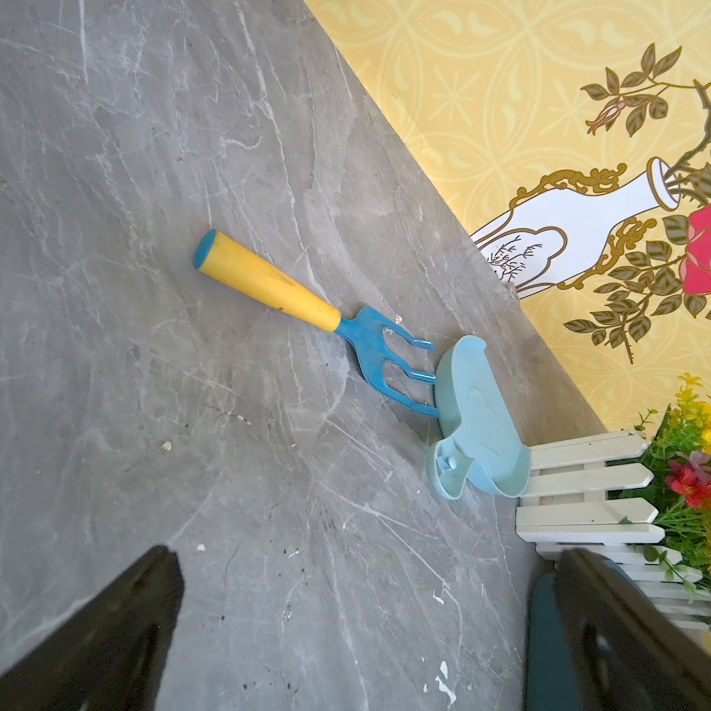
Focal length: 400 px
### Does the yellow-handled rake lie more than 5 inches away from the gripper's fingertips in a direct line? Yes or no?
yes

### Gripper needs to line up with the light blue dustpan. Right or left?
right

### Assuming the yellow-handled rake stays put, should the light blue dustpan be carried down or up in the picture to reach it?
up

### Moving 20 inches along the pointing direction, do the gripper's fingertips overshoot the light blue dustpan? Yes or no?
yes

